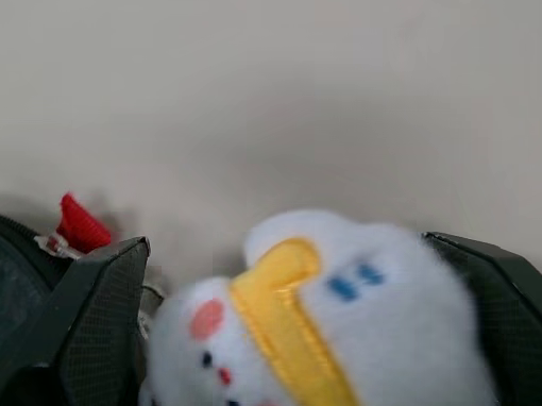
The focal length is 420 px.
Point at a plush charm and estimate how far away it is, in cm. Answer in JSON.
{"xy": [337, 355], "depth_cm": 7.3}
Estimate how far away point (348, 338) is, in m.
0.074
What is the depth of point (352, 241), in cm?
8.6
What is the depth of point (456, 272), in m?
0.086
